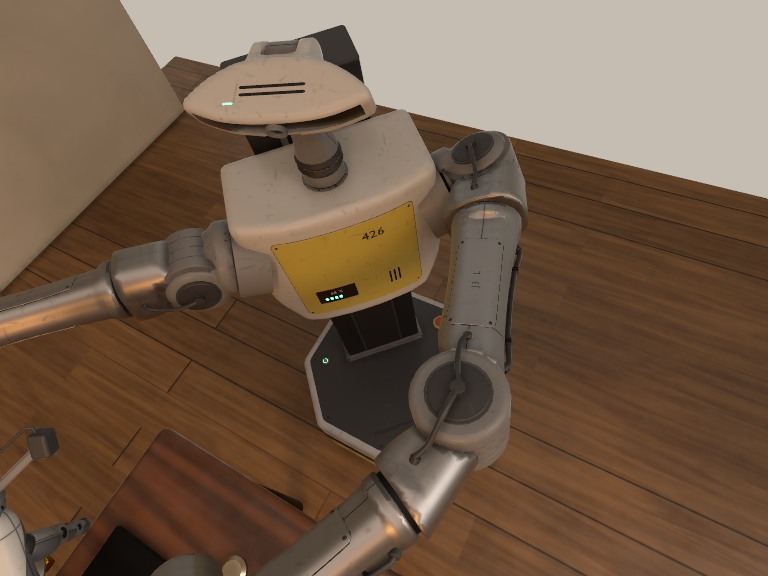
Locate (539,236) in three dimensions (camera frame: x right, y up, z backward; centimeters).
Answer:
(64.4, 21.3, -191.9)

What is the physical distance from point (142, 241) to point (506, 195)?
2.074 meters

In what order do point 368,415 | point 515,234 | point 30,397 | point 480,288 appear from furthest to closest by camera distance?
point 30,397, point 368,415, point 515,234, point 480,288

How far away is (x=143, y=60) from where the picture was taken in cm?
237.5

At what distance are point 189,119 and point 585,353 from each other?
2.404 m

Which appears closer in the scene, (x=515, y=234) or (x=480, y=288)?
(x=480, y=288)

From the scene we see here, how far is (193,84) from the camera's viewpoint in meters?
2.824

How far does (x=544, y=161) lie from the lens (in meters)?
2.124

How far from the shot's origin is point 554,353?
65.20 inches

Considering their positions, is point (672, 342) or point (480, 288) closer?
point (480, 288)

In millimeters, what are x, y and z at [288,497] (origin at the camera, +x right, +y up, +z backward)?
(-288, -631, -1396)

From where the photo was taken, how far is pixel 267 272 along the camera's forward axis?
27.15 inches

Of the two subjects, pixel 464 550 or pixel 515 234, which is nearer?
pixel 515 234

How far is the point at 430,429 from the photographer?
0.437 metres

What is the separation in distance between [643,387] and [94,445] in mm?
1965

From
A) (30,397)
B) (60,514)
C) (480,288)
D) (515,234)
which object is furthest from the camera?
(30,397)

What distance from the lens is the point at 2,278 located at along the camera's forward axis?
214.8cm

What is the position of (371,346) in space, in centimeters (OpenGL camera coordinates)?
(-3.9, -18.3, -144.6)

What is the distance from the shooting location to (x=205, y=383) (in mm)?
1784

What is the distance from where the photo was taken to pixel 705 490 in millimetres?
1379

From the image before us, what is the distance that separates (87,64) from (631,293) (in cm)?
256.5

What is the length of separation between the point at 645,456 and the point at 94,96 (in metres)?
2.750

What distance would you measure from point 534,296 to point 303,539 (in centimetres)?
151.7
